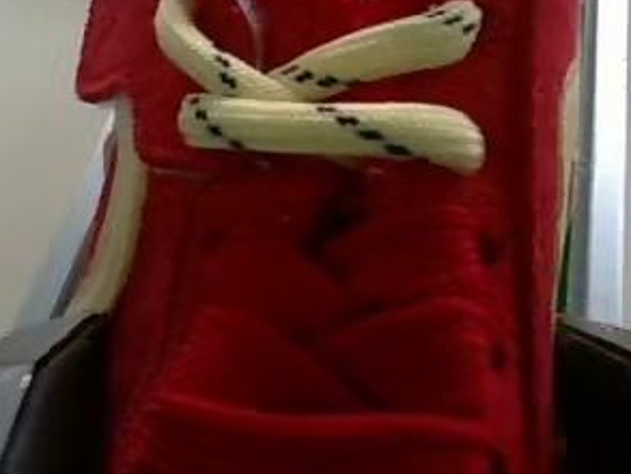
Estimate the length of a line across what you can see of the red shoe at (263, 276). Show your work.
Actual span ~ 5.2 cm
Endpoints: (88, 275), (553, 279)
Apparent span = sqrt((553 - 88)**2 + (279 - 275)**2) = 465 px
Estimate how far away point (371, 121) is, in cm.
8.5
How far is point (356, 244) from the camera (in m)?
0.09
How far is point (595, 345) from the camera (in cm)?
8.7
